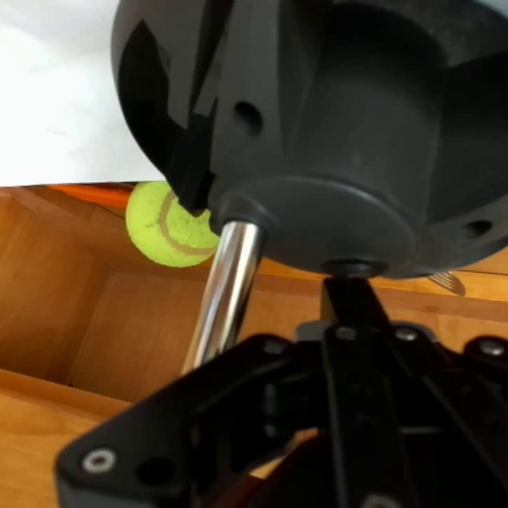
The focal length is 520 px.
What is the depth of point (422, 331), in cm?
13.0
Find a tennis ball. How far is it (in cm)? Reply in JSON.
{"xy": [171, 235], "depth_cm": 29.8}
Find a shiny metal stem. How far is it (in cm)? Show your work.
Location: (237, 256)
Opposite edges: (205, 291), (246, 303)
Span in pixels = sqrt((246 - 205)**2 + (303 - 291)**2) = 43 px
Actual span ~ 1.3 cm
Depth = focal length * actual span / span in pixels = 520 * 1.3 / 43 = 15.7 cm
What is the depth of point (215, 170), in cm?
15.2
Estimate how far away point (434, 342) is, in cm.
12.7
